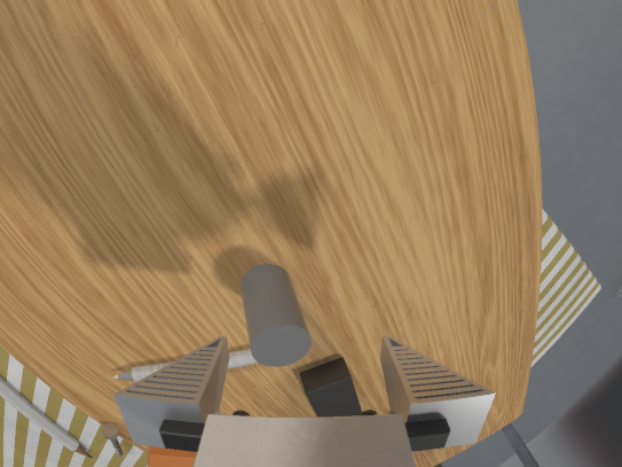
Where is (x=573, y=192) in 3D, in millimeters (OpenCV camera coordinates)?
(1211, -186, 1458)

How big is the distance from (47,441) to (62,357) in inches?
4.73

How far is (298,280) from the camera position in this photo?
0.623ft

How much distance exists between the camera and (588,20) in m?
1.03

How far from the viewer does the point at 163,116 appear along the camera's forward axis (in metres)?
0.13

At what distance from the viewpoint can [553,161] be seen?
1330 mm

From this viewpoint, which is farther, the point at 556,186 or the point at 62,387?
the point at 556,186

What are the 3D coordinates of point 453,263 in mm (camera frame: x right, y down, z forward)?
(84, 18, 213)

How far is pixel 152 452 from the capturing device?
19.9 centimetres

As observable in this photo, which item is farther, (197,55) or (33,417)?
(33,417)

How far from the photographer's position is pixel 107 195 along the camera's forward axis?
142 mm

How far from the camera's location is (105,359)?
187 millimetres

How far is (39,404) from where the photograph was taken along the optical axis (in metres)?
0.20

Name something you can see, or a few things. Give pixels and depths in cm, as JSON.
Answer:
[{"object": "pencil", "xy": [14, 397], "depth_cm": 17.9}, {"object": "cube", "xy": [170, 460], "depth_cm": 20.5}, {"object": "cylinder", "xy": [274, 317], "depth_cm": 14.9}, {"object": "bolt", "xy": [112, 434], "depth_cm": 20.9}, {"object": "block", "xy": [331, 389], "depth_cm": 21.7}]

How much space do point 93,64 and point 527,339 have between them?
1.188 ft

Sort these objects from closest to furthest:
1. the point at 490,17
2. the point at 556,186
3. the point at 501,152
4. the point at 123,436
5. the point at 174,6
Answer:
the point at 174,6 < the point at 490,17 < the point at 501,152 < the point at 123,436 < the point at 556,186

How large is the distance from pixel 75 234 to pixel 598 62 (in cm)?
177.8

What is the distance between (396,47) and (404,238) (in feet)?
0.31
